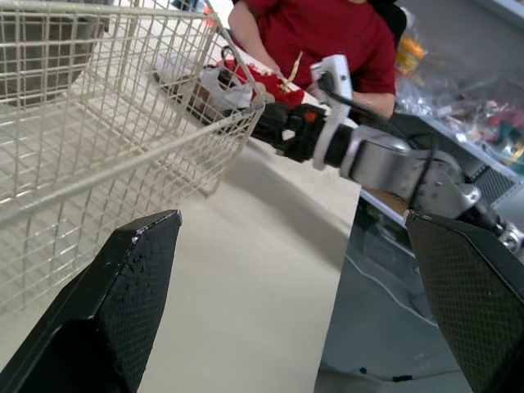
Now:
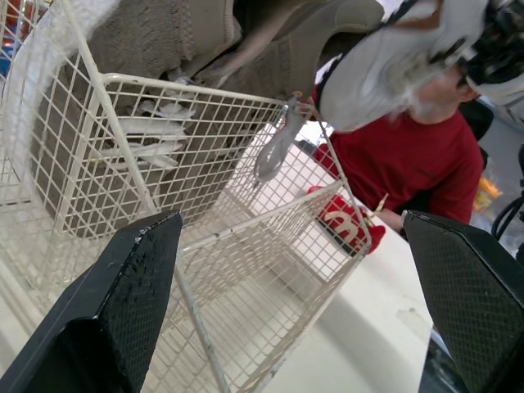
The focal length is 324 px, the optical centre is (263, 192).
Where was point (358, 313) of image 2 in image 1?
[282, 184]
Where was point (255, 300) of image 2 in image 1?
[154, 189]
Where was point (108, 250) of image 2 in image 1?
on the gripper
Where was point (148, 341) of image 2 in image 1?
on the gripper
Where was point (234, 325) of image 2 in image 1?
[127, 218]
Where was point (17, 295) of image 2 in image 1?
out of view
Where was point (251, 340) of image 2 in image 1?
hidden
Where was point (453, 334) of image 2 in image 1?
on the gripper
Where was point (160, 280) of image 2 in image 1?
on the gripper
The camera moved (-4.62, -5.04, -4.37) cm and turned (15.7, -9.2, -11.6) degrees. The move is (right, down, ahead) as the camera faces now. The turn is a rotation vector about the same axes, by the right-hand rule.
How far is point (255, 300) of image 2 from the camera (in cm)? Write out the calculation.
In image 1: (154, 189)
Lens distortion: small
With the camera's turn undone = (154, 189) rotated by (-15.7, 9.2, 11.6) degrees = (201, 261)
Parallax in x = 201 - 255 = -54 px
Pixels from centre = 201 - 263 = -62 px
Depth = (focal length * move right - pixels from centre * move ahead) / parallax = (324 * (-4.62) - (-62) * (-4.37)) / (-54) = (-1496.88 - 270.94) / (-54) = -1767.82 / (-54) = 32.7 cm
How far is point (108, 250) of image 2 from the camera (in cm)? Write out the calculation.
In image 1: it moves with the camera, so can't triangulate
Depth: about 7.0 cm
